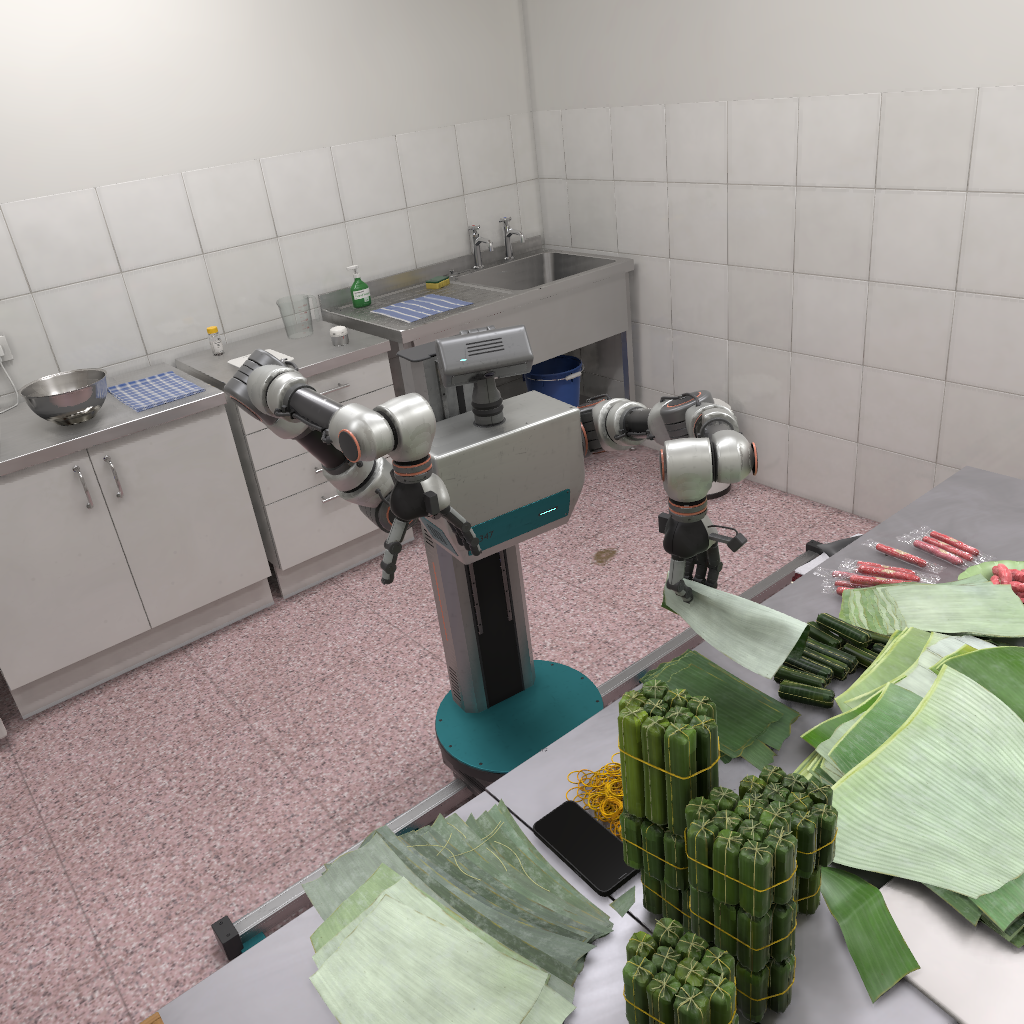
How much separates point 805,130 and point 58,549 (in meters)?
2.808

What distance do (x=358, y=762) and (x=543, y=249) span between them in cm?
266.5

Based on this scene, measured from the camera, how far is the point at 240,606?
328.2cm

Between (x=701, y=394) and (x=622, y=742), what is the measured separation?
2.678 feet

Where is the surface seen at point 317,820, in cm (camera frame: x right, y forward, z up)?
(-51.6, 235.8, -81.9)

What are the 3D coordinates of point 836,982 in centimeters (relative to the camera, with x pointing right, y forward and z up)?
(37.4, 102.4, -54.2)

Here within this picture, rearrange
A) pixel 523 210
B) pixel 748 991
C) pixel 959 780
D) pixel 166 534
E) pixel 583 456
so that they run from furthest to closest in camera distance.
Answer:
1. pixel 523 210
2. pixel 166 534
3. pixel 583 456
4. pixel 959 780
5. pixel 748 991

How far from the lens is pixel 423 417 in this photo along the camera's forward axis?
1.296m

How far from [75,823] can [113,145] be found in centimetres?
218.0

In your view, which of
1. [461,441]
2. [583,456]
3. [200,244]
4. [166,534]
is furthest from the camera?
[200,244]

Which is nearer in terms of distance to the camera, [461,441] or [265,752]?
[461,441]

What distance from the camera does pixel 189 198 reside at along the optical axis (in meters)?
3.215

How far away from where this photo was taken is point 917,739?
130.9 centimetres

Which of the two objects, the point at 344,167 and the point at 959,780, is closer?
the point at 959,780

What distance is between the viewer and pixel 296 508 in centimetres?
323.5

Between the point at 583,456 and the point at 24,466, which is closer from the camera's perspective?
the point at 583,456

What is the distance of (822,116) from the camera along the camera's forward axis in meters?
2.969

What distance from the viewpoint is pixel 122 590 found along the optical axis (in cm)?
291.7

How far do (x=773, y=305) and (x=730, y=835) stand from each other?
9.307 ft

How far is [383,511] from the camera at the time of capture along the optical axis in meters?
1.719

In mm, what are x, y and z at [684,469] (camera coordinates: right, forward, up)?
(256, 1318, 63)

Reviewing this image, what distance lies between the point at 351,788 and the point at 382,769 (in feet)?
0.331

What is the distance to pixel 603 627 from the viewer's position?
2.989 m
